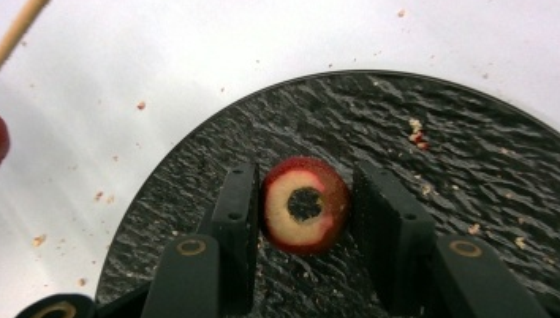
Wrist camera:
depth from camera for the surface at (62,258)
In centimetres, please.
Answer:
17.9 cm
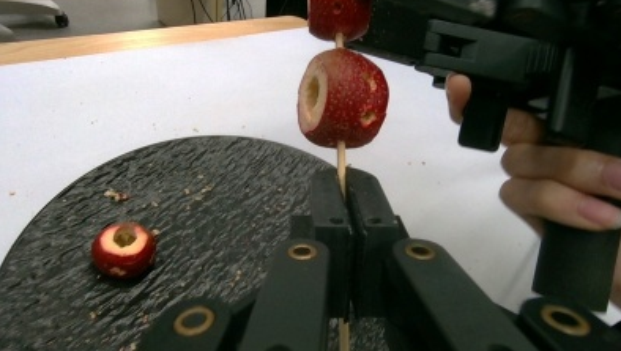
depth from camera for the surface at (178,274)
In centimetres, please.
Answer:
18.5 cm
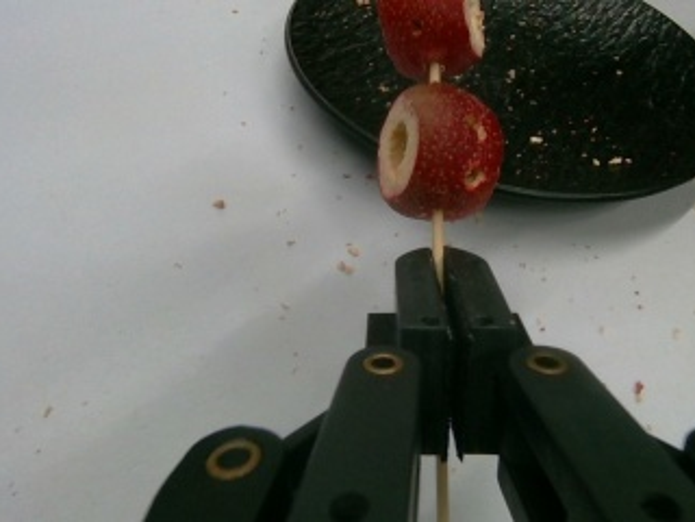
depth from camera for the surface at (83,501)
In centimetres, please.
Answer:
12.1 cm
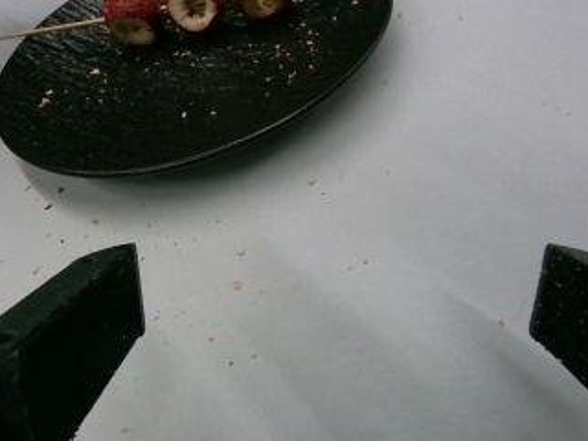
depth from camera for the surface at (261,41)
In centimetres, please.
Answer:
20.5 cm
